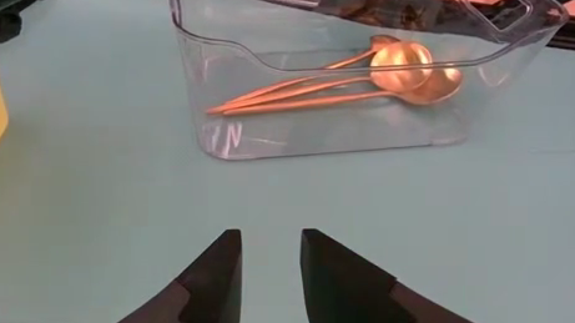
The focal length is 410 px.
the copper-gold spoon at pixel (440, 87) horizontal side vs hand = right
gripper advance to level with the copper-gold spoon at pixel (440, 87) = 23.5 cm
